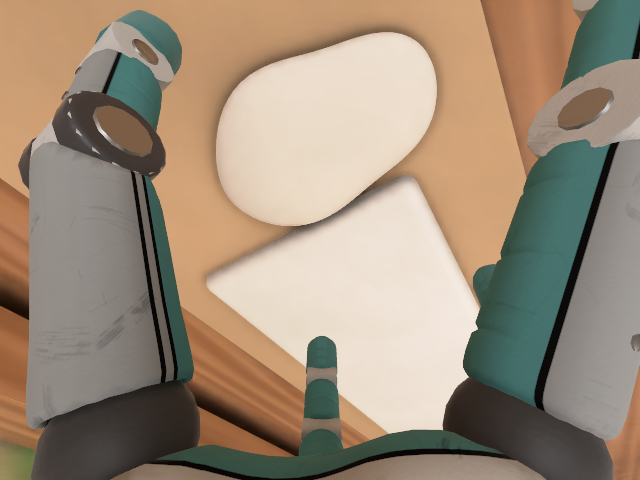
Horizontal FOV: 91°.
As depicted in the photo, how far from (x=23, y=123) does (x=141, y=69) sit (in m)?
0.264

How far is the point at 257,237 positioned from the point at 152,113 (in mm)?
250

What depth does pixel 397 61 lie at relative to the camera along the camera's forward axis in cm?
20.4

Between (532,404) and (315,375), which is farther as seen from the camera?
(315,375)

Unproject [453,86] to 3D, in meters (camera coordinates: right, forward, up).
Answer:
(0.097, 0.229, 0.111)

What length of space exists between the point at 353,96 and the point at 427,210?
125 mm

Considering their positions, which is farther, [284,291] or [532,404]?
[284,291]

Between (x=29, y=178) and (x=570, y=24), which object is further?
(x=570, y=24)

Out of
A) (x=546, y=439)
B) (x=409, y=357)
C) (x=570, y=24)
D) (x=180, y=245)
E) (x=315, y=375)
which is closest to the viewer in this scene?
(x=546, y=439)

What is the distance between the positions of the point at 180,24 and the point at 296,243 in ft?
0.616

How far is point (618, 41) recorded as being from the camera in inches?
2.00

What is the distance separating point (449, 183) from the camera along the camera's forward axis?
27.8 cm

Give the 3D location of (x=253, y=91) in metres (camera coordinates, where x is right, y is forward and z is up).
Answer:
(-0.045, 0.216, 0.102)

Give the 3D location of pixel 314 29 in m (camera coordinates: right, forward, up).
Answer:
(-0.004, 0.207, 0.138)

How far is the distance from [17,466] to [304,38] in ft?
1.975

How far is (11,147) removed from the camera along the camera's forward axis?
25.9cm

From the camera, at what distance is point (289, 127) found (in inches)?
8.78

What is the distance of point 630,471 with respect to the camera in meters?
0.807

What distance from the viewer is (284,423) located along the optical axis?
633 millimetres

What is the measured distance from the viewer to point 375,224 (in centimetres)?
28.8

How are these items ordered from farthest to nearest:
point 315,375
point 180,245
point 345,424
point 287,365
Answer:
point 345,424 → point 287,365 → point 180,245 → point 315,375

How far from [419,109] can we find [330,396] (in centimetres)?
19.3

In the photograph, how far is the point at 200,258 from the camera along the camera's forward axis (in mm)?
336
